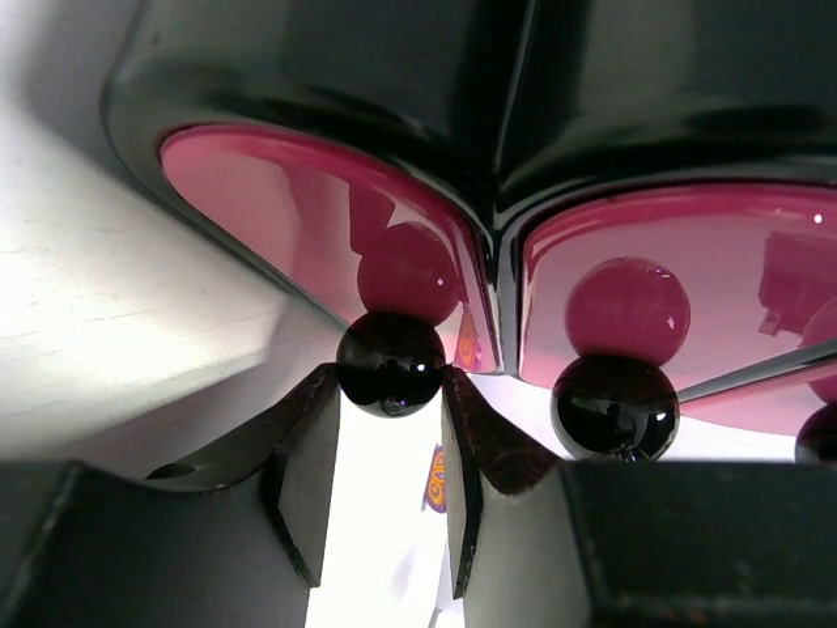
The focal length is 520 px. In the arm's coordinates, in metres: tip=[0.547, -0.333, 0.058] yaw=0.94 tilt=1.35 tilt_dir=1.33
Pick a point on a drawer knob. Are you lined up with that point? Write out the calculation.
Drawer knob: pixel (390, 356)
Going straight down, the gripper lands at: (390, 376)
Error right in the image ~ -0.011 m
Error up in the image ~ 0.015 m
Image right, in the arm's axes = (cos(yaw), sin(yaw)) = (cos(0.94), sin(0.94)) = (0.590, 0.808)
Image up, in the arm's axes = (-sin(yaw), cos(yaw)) = (-0.808, 0.590)
Move = error right * image right + error up * image up = -0.011 * (0.590, 0.808) + 0.015 * (-0.808, 0.590) = (-0.019, 0.000) m
New position = tip + move = (0.547, -0.333) + (-0.019, 0.000) = (0.528, -0.333) m
Distance to move = sqrt((-0.019)**2 + 0.000**2) = 0.019 m
Lined up (within 0.02 m)? 0.019 < 0.02, so yes
